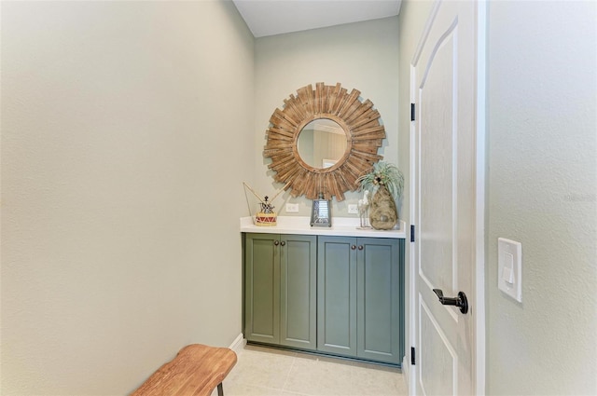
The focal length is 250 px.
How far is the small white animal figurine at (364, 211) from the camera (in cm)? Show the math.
Endpoints: (364, 190), (366, 228)
True span: about 34.2 cm
Span in the image = sqrt((366 - 364)^2 + (228 - 190)^2) = 38 px
Depth = focal length * true span / span in the image = 250 * 34.2 / 38 = 225.0 cm
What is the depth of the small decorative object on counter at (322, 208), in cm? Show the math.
Endpoints: (320, 193), (320, 227)
True span: about 31.9 cm
Span in the image = 227 - 193 = 34 px
Depth = focal length * true span / span in the image = 250 * 31.9 / 34 = 234.6 cm
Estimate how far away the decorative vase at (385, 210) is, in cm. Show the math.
Endpoints: (383, 184), (383, 230)
True span: about 37.8 cm
Span in the image = 230 - 184 = 46 px
Depth = focal length * true span / span in the image = 250 * 37.8 / 46 = 205.4 cm
